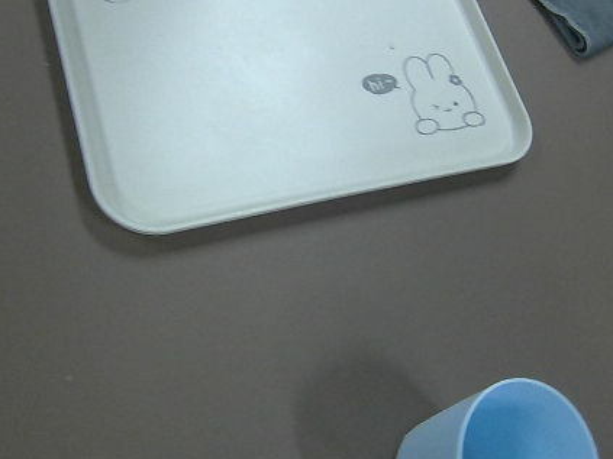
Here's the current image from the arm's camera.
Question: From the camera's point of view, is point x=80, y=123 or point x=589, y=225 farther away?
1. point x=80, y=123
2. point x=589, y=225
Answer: 2

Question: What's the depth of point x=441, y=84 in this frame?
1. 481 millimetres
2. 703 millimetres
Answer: 1

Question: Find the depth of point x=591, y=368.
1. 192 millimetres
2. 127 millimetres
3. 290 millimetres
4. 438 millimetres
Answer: 4

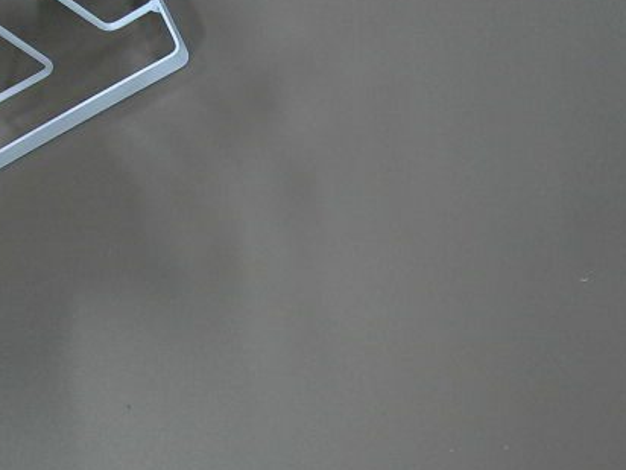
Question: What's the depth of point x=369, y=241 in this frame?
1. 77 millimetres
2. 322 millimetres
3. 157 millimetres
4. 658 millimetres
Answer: 2

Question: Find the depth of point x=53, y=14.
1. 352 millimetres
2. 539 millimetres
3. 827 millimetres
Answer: 1

